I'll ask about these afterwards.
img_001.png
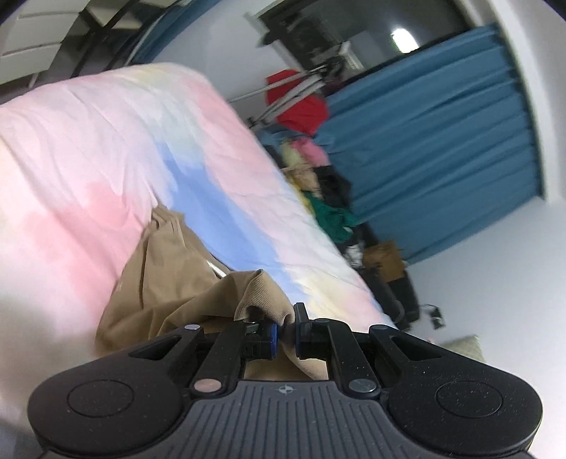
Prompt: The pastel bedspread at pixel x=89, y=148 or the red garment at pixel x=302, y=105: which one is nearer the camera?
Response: pastel bedspread

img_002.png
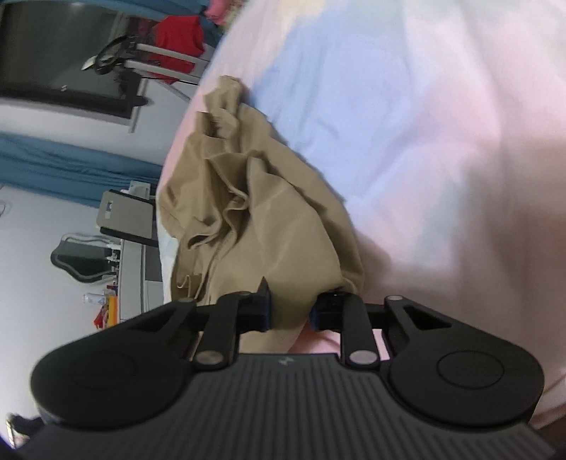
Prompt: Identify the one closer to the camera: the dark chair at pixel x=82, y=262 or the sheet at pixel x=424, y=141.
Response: sheet

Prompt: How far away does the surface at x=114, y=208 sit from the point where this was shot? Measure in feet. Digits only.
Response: 4.2

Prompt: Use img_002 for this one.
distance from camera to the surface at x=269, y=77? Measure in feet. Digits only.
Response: 0.9

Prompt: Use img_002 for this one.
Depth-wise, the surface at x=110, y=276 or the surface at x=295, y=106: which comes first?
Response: surface at x=295, y=106

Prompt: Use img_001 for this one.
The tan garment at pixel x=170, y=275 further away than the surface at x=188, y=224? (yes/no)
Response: No

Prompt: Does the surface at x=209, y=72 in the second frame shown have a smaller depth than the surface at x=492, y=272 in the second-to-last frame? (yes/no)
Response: Yes

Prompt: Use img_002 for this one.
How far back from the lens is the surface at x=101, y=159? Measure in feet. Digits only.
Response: 5.0

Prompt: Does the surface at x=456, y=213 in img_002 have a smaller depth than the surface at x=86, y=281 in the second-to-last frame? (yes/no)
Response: Yes

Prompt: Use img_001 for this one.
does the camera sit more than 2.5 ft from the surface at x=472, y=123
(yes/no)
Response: Yes

